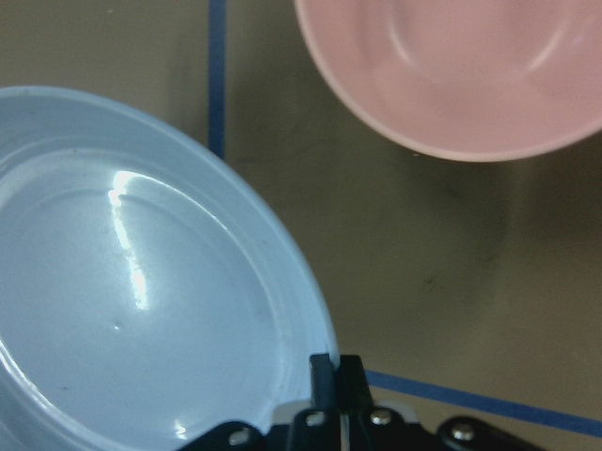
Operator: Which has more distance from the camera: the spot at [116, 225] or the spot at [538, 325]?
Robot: the spot at [538, 325]
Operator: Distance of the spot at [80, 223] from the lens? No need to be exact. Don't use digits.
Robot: eighteen centimetres
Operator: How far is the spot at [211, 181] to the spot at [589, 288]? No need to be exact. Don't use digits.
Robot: nineteen centimetres
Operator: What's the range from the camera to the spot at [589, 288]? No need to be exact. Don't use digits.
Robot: twenty-one centimetres
